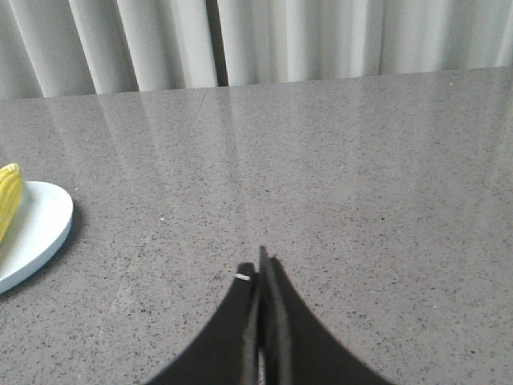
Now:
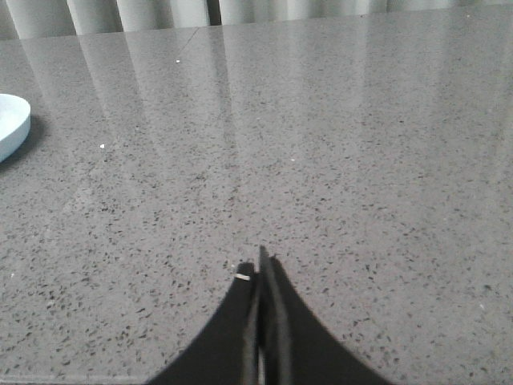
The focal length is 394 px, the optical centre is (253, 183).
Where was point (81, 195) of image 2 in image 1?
[123, 294]
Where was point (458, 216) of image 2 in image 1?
[420, 325]
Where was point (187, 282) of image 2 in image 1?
out of view
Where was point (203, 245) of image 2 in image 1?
hidden
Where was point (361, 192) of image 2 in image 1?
[347, 297]
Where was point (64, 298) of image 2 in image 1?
out of view
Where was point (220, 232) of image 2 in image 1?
hidden
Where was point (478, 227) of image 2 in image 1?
[435, 337]
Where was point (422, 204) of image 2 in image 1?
[393, 313]
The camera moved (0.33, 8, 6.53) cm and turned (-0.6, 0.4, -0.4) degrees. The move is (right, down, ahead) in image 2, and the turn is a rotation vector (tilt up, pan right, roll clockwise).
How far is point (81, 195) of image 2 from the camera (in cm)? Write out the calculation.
Match in image 1: (123, 294)
Lens distortion: small
Corrected for the turn = (123, 294) rotated by (0.6, -0.4, 0.4) degrees = (120, 289)
Shift in y = 289 - 195 = 94 px
Pixels from centre = 289 - 183 = 106 px
Depth = (focal length × move down - pixels from centre × move ahead) / shift = (394 × 8 - 106 × 6.53) / 94 = (3152 - 692.18) / 94 = 2459.82 / 94 = 26.2 cm
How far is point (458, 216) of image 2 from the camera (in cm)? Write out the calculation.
Match in image 1: (420, 325)
Lens distortion: small
Corrected for the turn = (420, 325) rotated by (0.6, -0.4, 0.4) degrees = (415, 321)
Shift in y = 321 - 216 = 105 px
Pixels from centre = 321 - 183 = 138 px
Depth = (focal length × move down - pixels from centre × move ahead) / shift = (394 × 8 - 138 × 6.53) / 105 = (3152 - 901.14) / 105 = 2250.86 / 105 = 21.4 cm
